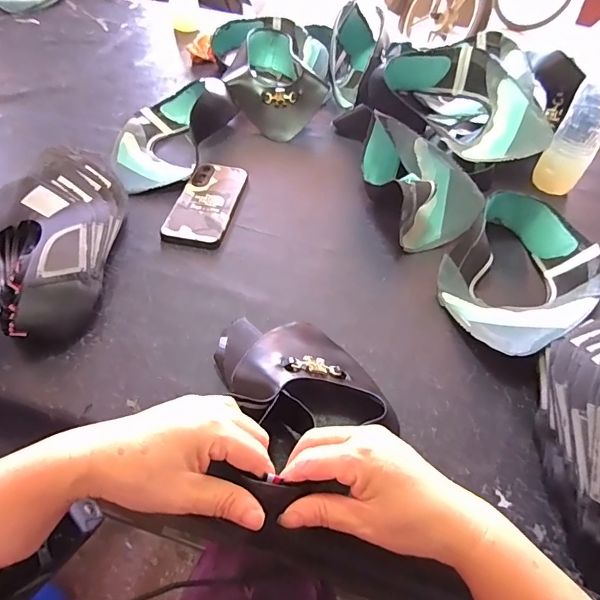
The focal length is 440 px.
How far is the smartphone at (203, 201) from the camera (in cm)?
61.3
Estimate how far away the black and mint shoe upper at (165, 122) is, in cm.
67.5
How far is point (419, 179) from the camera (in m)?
0.544
